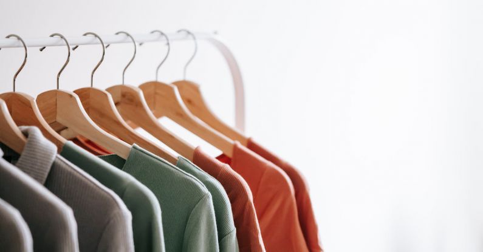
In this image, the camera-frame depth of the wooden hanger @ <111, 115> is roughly 1.28m.
